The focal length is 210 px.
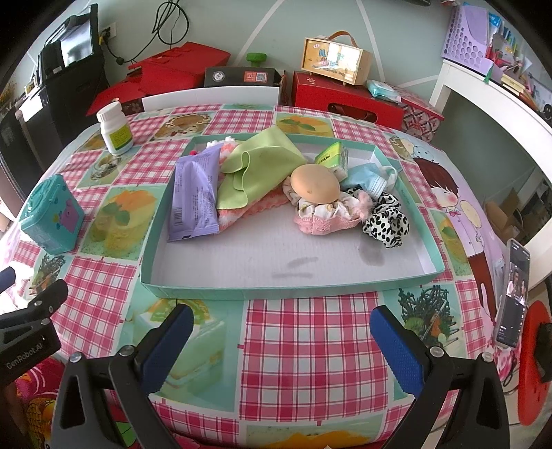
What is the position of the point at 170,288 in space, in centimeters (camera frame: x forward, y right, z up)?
(14.9, -8.6, -3.5)

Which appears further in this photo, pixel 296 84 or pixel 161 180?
pixel 296 84

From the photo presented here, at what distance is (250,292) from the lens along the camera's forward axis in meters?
0.160

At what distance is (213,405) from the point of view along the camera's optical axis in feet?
0.403

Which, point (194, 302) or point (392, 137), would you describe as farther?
point (392, 137)

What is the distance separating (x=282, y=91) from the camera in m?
0.476

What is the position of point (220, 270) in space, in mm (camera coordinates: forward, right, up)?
(190, -55, -25)

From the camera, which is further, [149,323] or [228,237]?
[228,237]

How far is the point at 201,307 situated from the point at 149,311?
0.177 ft

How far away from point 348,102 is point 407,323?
56.6 centimetres

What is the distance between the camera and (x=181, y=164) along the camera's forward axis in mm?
206

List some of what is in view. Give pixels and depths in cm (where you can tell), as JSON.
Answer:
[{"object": "black-and-white scrunchie", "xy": [388, 221], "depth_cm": 18.2}, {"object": "phone", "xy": [514, 294]}, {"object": "teal plastic toy box", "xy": [52, 218]}, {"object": "blue face mask", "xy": [371, 180], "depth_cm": 21.5}, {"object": "purple soft packet", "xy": [195, 197], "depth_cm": 20.2}, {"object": "tan bun-shaped squishy", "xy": [314, 185], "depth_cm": 19.8}]

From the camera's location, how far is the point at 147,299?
168 mm

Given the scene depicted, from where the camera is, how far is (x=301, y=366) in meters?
0.148

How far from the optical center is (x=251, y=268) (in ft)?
0.637

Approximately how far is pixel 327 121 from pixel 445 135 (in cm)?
79.9

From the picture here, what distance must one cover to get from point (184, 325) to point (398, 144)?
19.72 inches

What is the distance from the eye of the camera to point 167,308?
0.545 feet
